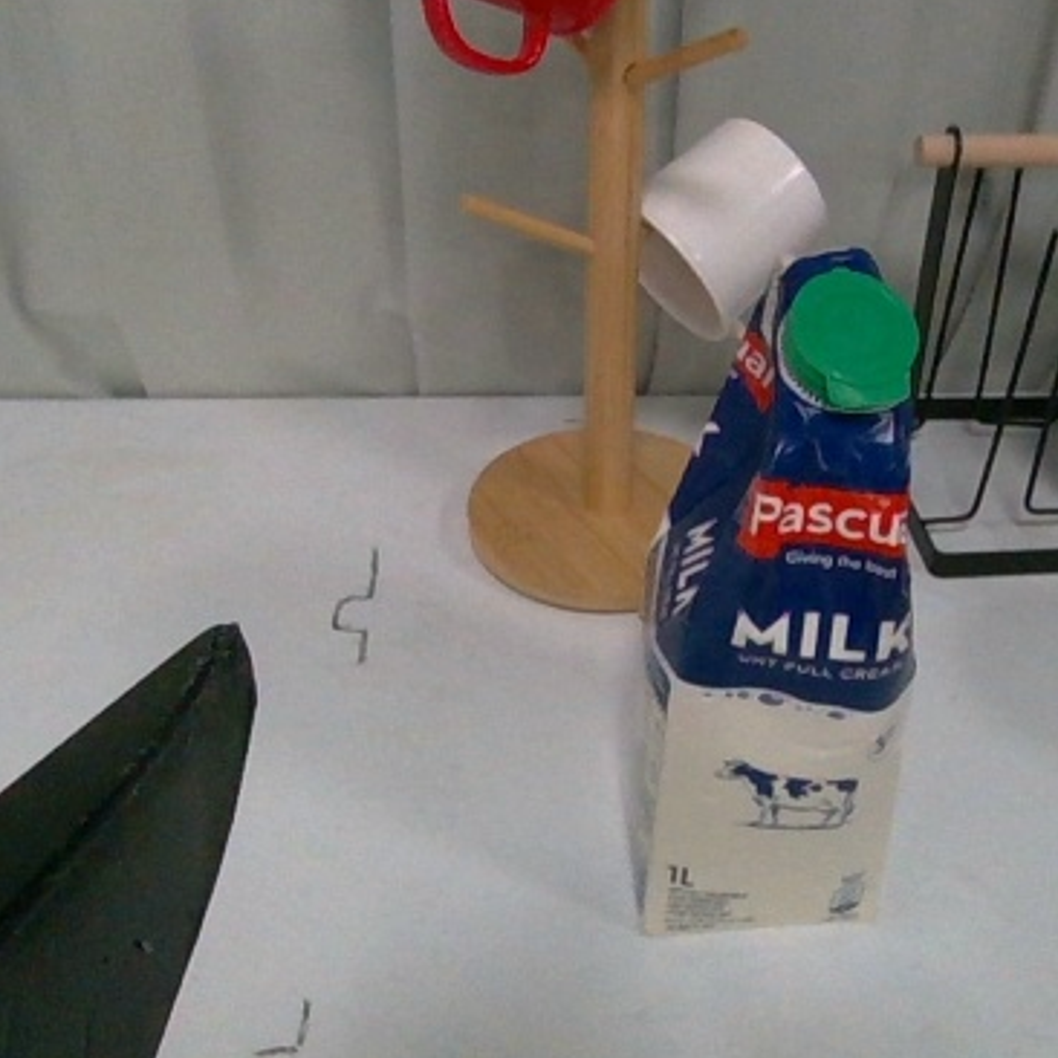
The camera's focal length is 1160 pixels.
<question>how wide the green cap at [851, 336] is, in millimetres?</question>
<answer>29 mm</answer>
<question>Depth of the green cap at [851, 336] from the viewer, in millimetres?</question>
<answer>257 mm</answer>
